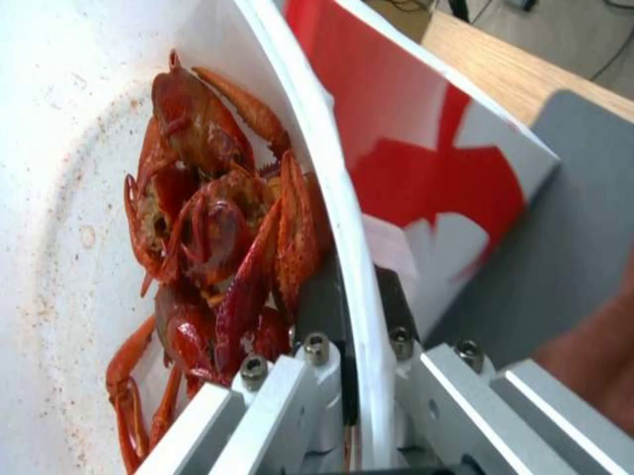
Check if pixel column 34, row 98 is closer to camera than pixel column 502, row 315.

Yes

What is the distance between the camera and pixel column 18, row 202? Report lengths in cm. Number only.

18.8

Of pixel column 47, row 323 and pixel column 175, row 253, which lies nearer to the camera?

pixel column 175, row 253

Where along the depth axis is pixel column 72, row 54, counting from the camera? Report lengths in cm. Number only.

17.5

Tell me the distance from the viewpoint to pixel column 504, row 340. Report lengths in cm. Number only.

29.2

